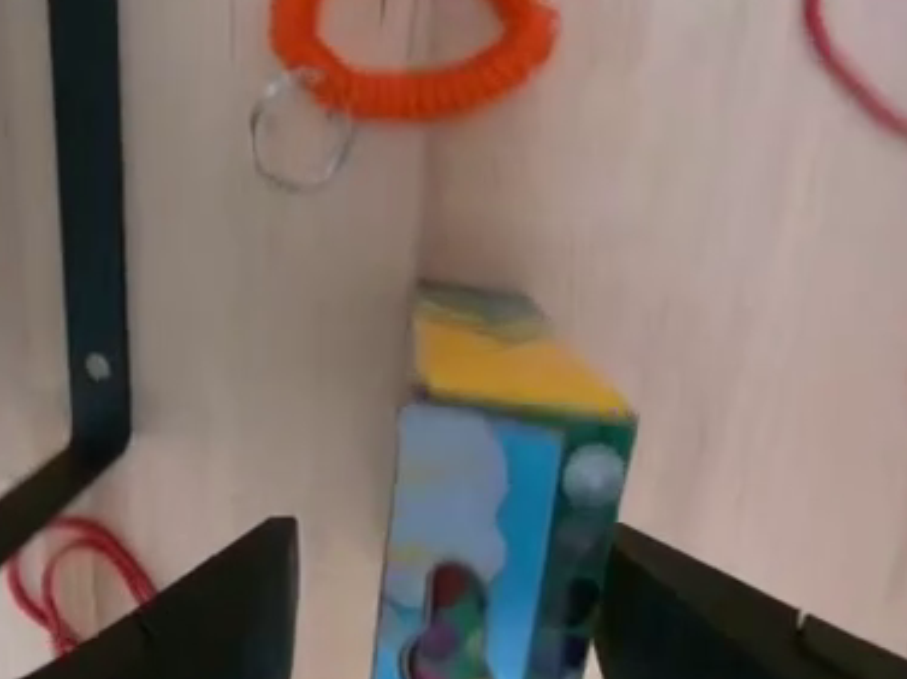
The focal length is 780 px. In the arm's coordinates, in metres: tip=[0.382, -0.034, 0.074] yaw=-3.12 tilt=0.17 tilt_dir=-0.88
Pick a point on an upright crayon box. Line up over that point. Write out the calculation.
Upright crayon box: pixel (489, 588)
Spot straight below the gripper: (446, 559)
Gap right in the picture ≈ 0.005 m
Gap up in the picture ≈ 0.003 m
Picture right, in the arm's axes = (cos(yaw), sin(yaw)) = (cos(-3.12), sin(-3.12)) = (-1.000, -0.022)
Picture up, in the arm's axes = (-sin(yaw), cos(yaw)) = (0.022, -1.000)
Move = gap right × picture right + gap up × picture up = 0.005 × (-1.000, -0.022) + 0.003 × (0.022, -1.000) = (-0.005, -0.003) m
Goal = tip + move = (0.382, -0.034) + (-0.005, -0.003) = (0.377, -0.037) m
Distance to move = √((-0.005)² + (-0.003)²) = 0.006 m
Lined up before the move (within 0.02 m)? 0.006 < 0.02, so yes
